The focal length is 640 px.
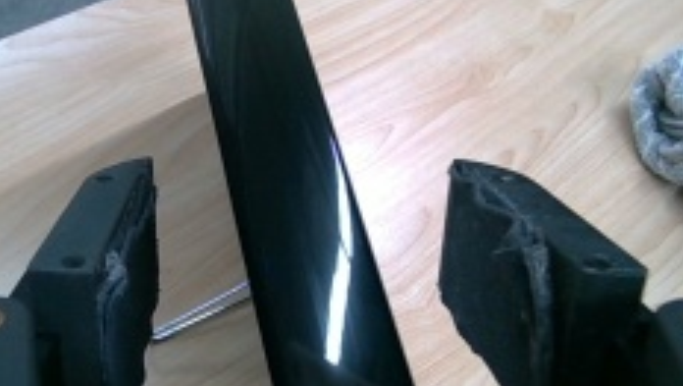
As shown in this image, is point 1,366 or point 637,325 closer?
point 1,366

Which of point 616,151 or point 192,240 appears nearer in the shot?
point 192,240

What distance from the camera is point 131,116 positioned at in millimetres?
391

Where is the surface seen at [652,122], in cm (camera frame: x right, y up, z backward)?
(22.5, 5.2, -51.2)

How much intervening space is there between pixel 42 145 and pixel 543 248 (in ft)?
1.130

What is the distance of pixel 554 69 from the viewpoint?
21.27 inches

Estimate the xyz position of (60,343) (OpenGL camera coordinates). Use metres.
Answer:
(-0.033, -0.018, -0.072)

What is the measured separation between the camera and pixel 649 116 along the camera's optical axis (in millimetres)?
512

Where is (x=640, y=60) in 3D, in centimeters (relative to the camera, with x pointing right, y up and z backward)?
(24.5, 11.0, -57.9)

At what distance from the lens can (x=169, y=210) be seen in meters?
0.370

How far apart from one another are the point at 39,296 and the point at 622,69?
57.2 cm

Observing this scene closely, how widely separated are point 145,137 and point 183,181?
0.038 m

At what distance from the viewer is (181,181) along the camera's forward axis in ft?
1.252

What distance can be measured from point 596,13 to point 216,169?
1.249ft

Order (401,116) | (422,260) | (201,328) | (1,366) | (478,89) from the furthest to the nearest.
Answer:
1. (478,89)
2. (401,116)
3. (422,260)
4. (201,328)
5. (1,366)

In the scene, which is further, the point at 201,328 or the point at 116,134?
the point at 116,134

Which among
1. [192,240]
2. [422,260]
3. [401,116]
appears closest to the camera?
[192,240]

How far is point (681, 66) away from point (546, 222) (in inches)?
18.24

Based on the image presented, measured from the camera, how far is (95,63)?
40.1cm

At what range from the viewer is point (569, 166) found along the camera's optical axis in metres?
0.494

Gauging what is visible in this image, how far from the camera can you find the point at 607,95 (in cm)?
54.5

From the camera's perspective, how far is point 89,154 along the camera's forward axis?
369mm
